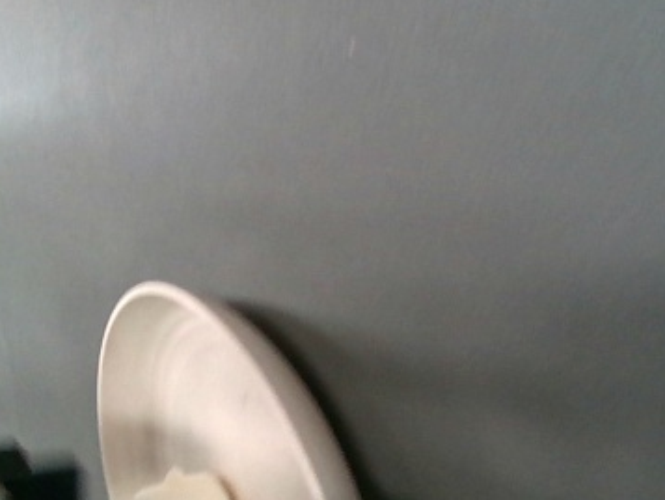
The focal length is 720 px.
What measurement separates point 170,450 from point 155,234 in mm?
102

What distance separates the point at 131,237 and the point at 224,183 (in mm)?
97

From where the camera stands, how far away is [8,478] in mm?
268

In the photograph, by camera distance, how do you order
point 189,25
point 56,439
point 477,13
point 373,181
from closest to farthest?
point 477,13 → point 373,181 → point 189,25 → point 56,439

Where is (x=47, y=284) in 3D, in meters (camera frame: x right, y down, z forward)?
(-0.183, 0.023, 0.465)

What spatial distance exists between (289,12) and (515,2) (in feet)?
0.279

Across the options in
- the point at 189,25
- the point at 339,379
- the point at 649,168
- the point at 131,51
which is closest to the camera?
the point at 649,168

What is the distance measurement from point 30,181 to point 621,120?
40.1cm

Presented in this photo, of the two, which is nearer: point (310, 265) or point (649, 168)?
point (649, 168)

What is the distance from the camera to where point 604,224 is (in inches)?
5.86

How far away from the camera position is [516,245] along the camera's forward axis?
0.167m

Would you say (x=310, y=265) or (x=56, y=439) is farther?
(x=56, y=439)

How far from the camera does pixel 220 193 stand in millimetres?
271

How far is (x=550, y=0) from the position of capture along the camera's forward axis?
15.2 centimetres

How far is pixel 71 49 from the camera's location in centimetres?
36.8

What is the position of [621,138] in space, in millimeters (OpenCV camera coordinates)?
(57, -22, 144)

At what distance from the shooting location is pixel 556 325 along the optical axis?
161 millimetres

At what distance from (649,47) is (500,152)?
4.0cm

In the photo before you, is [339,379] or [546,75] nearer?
[546,75]

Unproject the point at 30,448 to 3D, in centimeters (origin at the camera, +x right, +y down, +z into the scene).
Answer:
(-24.6, 16.2, 58.1)

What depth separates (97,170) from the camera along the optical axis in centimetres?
36.5

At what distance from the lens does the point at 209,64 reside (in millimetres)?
265

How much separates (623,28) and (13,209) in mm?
454
